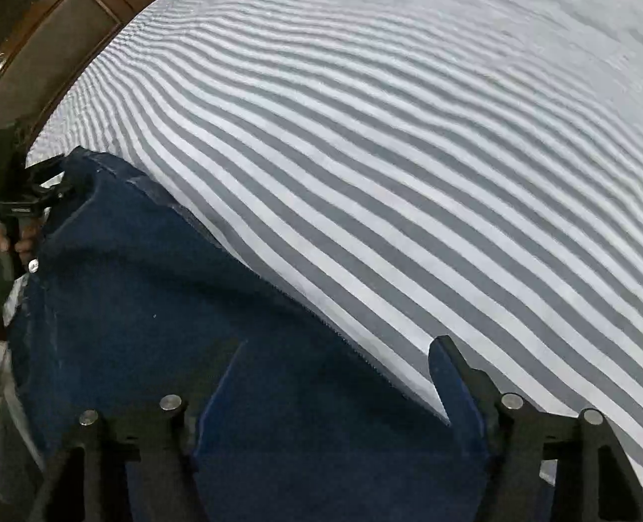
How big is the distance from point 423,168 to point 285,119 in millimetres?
118

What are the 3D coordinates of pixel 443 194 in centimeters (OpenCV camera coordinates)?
(7.2, -4.0, 16.8)

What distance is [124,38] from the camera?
0.566m

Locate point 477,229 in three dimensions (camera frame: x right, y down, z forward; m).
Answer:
(0.087, -0.018, 0.156)

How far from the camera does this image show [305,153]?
0.681 feet

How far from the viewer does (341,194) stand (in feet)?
0.617

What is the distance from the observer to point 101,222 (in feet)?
0.651

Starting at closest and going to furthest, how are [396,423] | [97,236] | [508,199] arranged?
[396,423] < [508,199] < [97,236]

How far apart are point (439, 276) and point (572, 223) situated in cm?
9.3

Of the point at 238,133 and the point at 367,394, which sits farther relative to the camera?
the point at 238,133

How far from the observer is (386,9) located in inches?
9.65

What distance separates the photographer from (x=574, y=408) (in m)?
0.108

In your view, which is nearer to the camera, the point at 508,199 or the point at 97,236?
the point at 508,199

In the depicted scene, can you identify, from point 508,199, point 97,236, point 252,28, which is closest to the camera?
point 508,199

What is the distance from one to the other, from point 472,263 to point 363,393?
0.291ft

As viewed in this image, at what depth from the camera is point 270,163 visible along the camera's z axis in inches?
8.44

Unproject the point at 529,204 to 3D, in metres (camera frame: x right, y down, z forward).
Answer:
(0.123, -0.034, 0.149)

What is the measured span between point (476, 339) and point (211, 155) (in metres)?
0.239

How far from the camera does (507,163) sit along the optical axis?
0.526ft

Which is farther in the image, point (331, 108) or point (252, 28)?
point (252, 28)

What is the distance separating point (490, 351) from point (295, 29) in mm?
360

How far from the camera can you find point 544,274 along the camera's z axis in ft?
0.445

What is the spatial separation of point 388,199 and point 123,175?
220 millimetres
